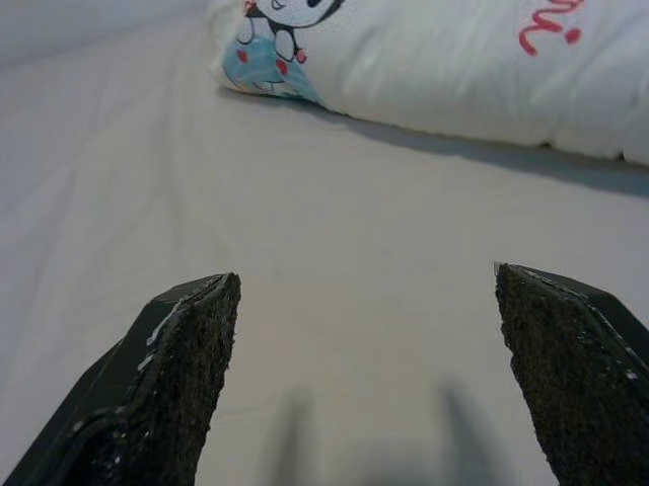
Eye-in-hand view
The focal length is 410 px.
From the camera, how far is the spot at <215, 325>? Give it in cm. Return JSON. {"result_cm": 9.0}
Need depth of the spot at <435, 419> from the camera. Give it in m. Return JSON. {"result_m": 0.202}
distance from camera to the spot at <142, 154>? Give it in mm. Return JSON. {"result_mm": 438}
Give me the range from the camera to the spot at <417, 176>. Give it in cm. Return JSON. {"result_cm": 30.4}
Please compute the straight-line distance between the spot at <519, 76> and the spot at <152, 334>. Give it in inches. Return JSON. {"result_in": 10.0}
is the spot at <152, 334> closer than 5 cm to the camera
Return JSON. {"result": false}
